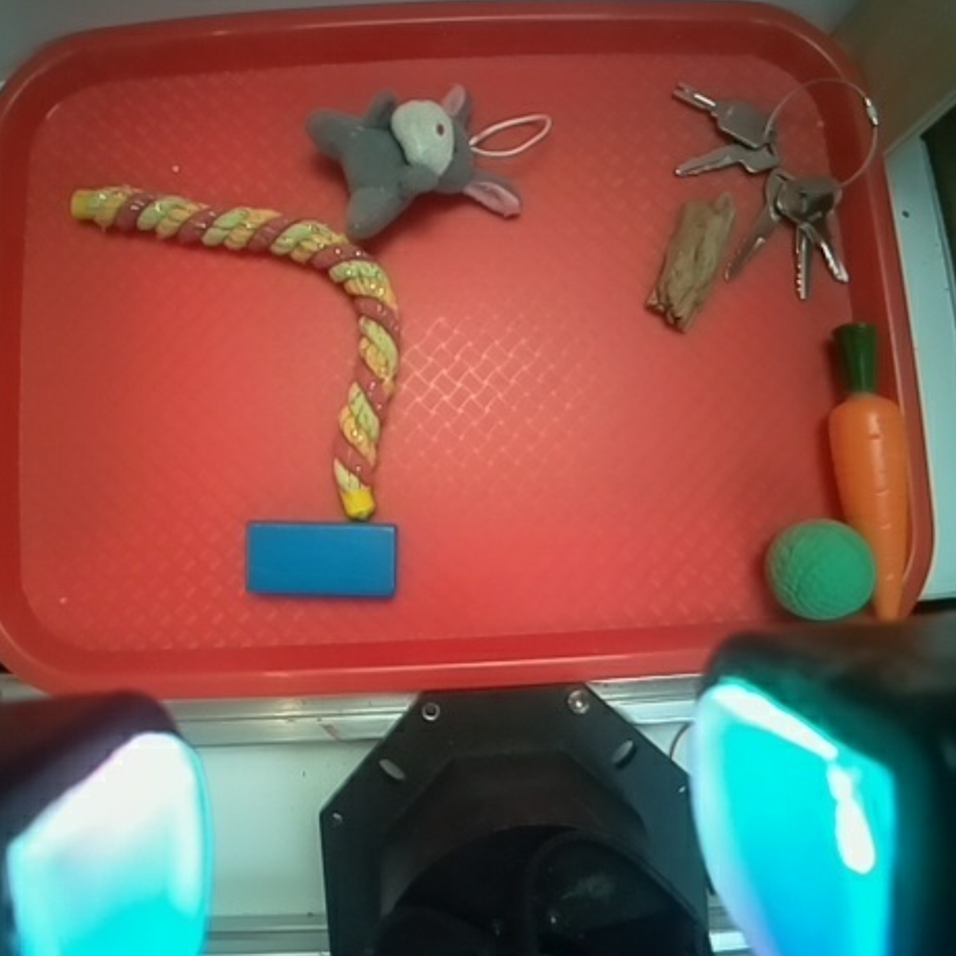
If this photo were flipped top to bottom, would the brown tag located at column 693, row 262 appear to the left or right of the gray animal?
right

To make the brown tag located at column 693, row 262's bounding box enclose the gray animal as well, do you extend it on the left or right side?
left

